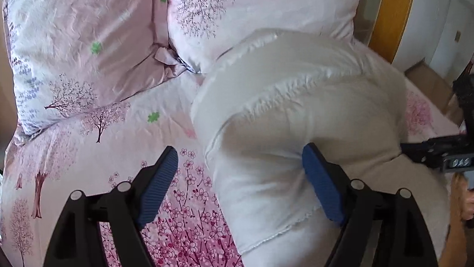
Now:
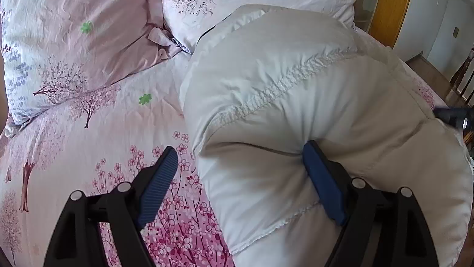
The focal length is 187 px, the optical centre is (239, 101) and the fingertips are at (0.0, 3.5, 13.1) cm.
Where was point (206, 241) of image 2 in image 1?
[209, 246]
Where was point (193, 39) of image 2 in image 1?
[197, 59]
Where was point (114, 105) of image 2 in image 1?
[125, 121]
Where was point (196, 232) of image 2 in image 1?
[201, 237]
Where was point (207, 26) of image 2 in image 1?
[211, 47]
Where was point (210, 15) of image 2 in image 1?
[213, 37]
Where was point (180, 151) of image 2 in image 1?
[187, 167]
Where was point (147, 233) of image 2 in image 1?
[158, 238]
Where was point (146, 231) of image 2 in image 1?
[157, 237]
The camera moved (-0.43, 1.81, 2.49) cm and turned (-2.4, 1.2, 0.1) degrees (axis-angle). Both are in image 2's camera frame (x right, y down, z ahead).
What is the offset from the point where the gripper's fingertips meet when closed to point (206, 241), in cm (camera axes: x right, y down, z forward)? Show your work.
In image 1: (209, 246)
Lens distortion: too large to triangulate
Estimated depth ≈ 13.9 cm
Right of the camera ≈ -3.2 cm
Down from the camera ≈ 13.3 cm
From the fingertips = (right, down, depth) − fingertips = (-3.2, 13.3, 13.9) − (0.0, 3.5, 13.1) = (-3.2, 9.8, 0.8) cm
Between the fingers? no
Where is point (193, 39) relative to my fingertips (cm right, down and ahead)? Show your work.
In image 1: (197, 59)
Lens distortion: too large to triangulate
Estimated depth ≈ 33.3 cm
Right of the camera ≈ -8.7 cm
Down from the camera ≈ -11.8 cm
From the fingertips = (right, down, depth) − fingertips = (-8.7, -11.8, 33.3) − (0.0, 3.5, 13.1) = (-8.7, -15.3, 20.2) cm
Between the fingers? no
